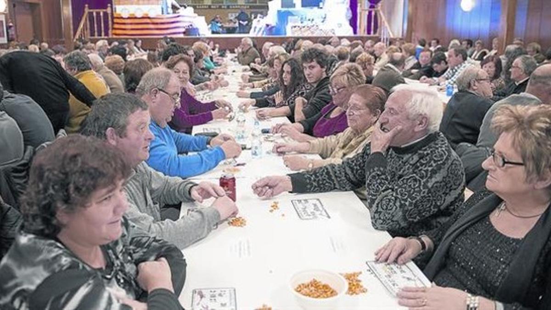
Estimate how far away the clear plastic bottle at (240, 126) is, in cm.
385.0
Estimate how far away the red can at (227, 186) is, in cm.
223.0
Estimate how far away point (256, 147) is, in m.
3.178
